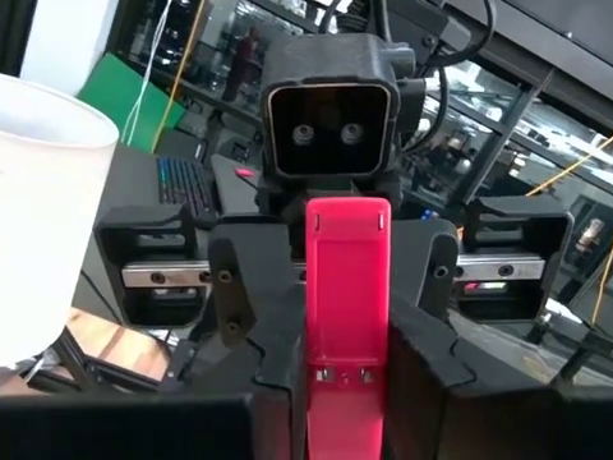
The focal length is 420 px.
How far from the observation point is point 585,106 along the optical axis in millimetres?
3157

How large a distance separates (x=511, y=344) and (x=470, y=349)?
13.784 ft

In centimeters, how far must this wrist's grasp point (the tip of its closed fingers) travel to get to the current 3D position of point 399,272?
4.2

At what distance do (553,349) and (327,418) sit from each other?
14.891 ft

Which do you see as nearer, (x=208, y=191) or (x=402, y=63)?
(x=402, y=63)

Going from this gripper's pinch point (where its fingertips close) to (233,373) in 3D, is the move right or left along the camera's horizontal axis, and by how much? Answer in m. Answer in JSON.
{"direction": "left", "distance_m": 0.021}

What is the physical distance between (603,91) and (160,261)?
12.443 feet

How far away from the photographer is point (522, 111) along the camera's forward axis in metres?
3.266

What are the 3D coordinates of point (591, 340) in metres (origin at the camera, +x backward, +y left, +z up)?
(-2.359, -1.634, -0.633)

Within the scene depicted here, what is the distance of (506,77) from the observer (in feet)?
10.597

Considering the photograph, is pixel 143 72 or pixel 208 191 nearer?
pixel 208 191

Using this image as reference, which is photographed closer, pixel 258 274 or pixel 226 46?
pixel 258 274

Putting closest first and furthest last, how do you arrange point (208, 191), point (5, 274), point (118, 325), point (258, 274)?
point (258, 274) < point (5, 274) < point (118, 325) < point (208, 191)

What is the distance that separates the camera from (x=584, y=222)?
3.593 meters

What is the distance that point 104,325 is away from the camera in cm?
74.3

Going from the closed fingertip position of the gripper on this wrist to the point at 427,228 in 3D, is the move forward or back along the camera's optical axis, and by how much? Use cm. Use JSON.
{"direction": "forward", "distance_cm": 4.2}

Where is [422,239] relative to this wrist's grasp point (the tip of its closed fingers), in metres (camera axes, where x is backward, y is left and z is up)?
(-0.040, -0.031, 0.015)

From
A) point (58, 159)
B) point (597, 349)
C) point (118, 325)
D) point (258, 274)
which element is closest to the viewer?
point (258, 274)

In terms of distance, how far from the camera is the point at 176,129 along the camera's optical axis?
333.5cm

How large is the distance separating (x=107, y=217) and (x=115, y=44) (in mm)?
3764

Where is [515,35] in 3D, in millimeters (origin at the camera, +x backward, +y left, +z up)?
(-2978, -1506, 1407)

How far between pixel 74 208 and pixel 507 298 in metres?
0.358

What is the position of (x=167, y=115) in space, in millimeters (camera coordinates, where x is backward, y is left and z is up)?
(-3156, 1062, 874)

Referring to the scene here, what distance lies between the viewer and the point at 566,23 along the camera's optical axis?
2.895 meters

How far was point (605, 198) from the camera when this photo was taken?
3.525m

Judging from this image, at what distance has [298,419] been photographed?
69mm

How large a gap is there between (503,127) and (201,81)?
257.6 centimetres
